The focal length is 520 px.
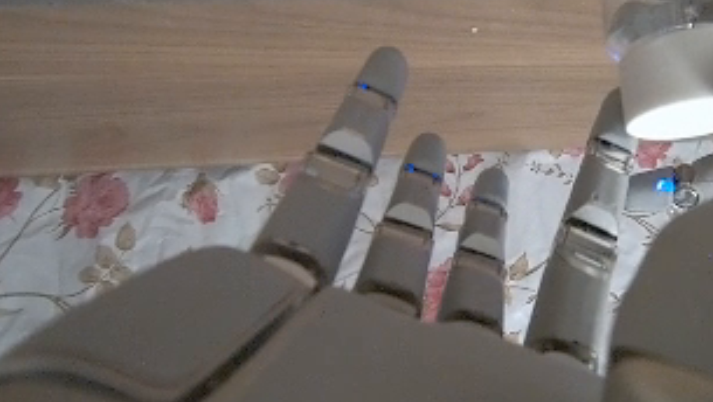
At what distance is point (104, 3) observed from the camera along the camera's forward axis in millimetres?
365

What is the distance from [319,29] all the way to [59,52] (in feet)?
0.552

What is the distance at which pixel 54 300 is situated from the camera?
1.950 ft

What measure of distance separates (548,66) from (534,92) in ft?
0.122

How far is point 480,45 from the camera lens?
1.227ft

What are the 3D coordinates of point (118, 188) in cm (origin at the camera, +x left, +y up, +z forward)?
(22.0, 1.2, 61.7)

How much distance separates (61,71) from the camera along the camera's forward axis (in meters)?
0.437

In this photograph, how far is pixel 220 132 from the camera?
520 millimetres

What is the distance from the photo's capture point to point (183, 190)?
60.8 cm

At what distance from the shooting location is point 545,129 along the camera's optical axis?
0.496 metres

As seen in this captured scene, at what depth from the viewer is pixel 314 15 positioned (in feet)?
1.173

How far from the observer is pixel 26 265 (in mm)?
607

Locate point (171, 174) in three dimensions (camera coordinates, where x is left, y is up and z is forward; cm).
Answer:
(17.2, 2.5, 61.2)

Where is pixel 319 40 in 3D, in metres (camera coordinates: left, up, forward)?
(0.020, 0.102, 0.384)
